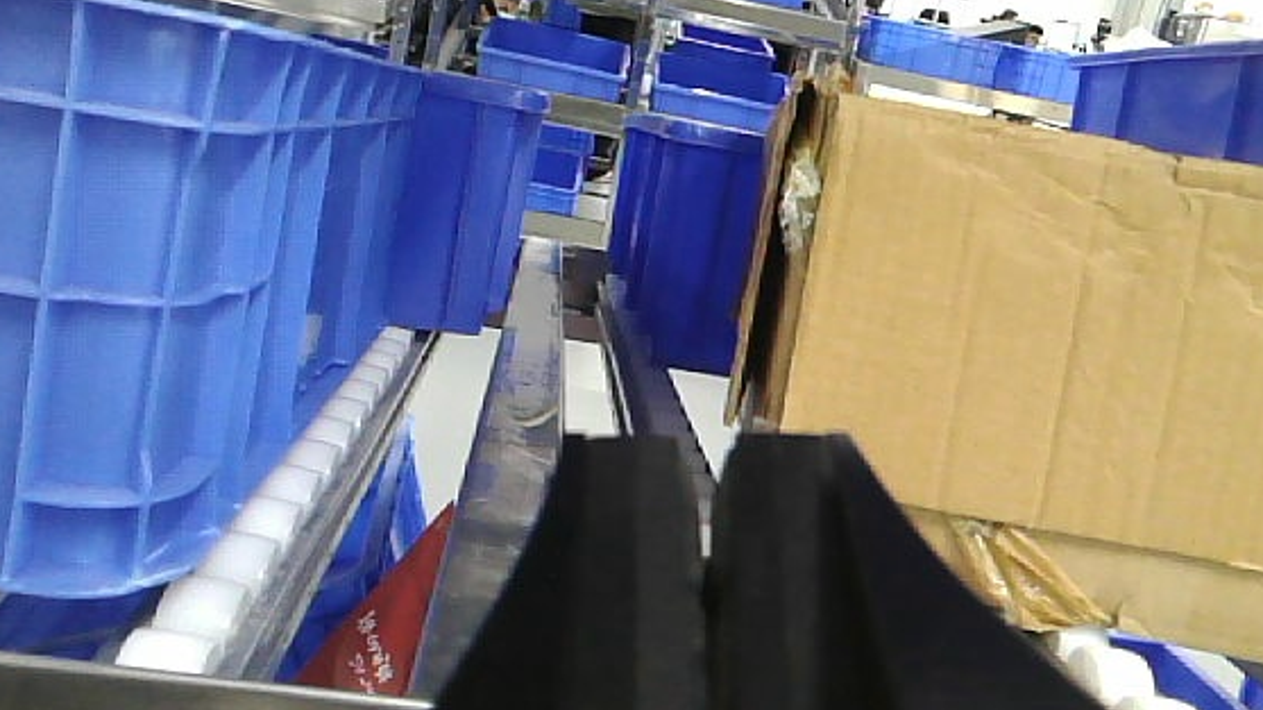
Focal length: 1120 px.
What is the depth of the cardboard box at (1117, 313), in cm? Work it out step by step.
Actual size ≈ 17.3 cm
Edges: (1071, 592), (1145, 151)
Size in the image = √((1145 - 1071)² + (592 - 151)²) = 447 px
Depth = focal length · actual size / size in the image = 1120 · 17.3 / 447 = 43.3 cm
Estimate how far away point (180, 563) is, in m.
0.32
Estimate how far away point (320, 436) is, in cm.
48.6
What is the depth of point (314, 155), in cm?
40.7
